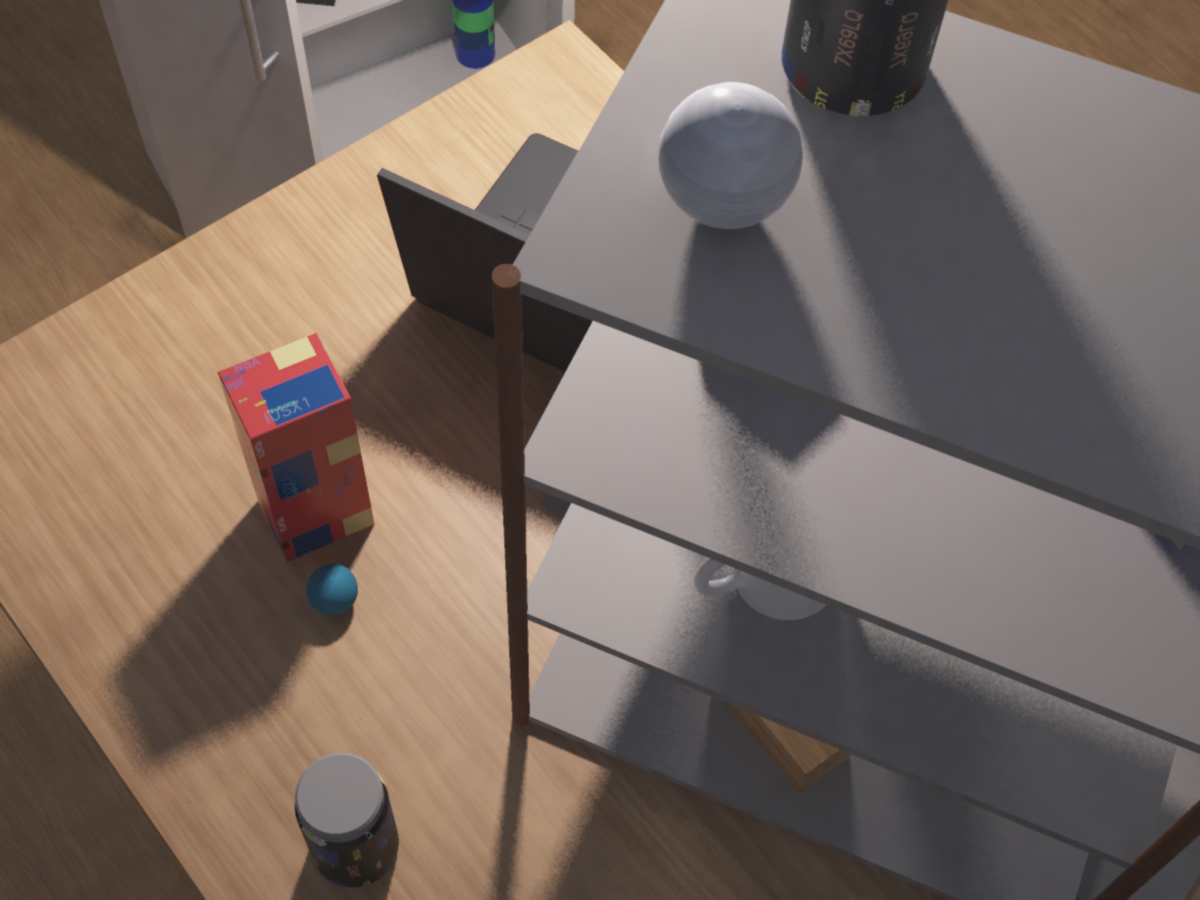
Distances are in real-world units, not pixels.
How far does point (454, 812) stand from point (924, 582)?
47.1cm

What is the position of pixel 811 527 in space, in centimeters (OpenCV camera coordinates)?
(11.7, 4.3, 92.6)

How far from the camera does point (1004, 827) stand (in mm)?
1226

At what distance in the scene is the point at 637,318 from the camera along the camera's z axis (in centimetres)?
76.8

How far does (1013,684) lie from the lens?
1083mm

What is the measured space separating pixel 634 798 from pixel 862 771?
17.1 cm

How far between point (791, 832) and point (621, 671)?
17.4 centimetres

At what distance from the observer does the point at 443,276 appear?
1377 mm

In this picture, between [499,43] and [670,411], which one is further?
[499,43]

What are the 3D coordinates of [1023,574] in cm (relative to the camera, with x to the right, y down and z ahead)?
(23.2, 6.8, 91.6)

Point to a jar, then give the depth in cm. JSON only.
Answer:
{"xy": [346, 820], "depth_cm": 110.6}

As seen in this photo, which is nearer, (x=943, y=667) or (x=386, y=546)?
(x=943, y=667)

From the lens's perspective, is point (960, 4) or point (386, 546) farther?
point (960, 4)

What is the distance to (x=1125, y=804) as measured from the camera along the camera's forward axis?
1045 mm

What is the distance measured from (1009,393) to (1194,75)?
203.5cm

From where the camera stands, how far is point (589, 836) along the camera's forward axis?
122.7 centimetres

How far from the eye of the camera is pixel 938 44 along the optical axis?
0.86 m

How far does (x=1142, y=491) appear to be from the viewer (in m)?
0.73

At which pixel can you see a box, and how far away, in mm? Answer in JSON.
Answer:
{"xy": [299, 445], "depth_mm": 1199}
